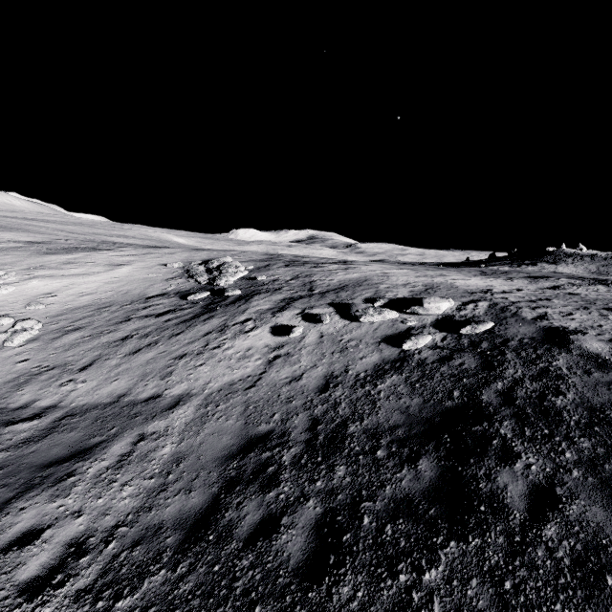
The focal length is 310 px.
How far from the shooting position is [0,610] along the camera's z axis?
4.39 metres

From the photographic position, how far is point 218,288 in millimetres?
16875

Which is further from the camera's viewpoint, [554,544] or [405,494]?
[405,494]

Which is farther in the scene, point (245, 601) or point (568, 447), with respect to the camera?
point (568, 447)

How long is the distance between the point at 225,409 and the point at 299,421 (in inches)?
86.1

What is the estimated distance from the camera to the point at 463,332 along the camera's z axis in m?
9.66

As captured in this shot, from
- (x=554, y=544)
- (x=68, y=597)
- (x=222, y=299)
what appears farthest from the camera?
(x=222, y=299)

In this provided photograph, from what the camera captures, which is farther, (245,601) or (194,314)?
(194,314)

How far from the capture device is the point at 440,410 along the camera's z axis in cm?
671

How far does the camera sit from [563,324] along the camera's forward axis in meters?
9.61

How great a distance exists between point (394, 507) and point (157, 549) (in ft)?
12.9

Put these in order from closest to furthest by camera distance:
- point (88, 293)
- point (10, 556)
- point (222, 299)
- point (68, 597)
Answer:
point (68, 597) < point (10, 556) < point (222, 299) < point (88, 293)

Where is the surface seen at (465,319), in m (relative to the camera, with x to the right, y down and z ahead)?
(5.62, 0.49, 10.80)

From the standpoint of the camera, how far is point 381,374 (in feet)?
27.5

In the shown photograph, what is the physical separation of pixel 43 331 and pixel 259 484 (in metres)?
13.9

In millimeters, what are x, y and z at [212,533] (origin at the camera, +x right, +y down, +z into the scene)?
(-1548, 3772, 5082)

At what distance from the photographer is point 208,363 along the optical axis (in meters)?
10.2

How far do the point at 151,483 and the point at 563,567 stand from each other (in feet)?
22.4

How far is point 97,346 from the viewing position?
12.3 m

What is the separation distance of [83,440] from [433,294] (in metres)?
13.5

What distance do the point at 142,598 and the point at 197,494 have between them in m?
1.58

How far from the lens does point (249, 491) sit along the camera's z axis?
18.6 ft

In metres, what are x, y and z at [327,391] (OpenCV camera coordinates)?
(0.57, 2.26, 8.08)
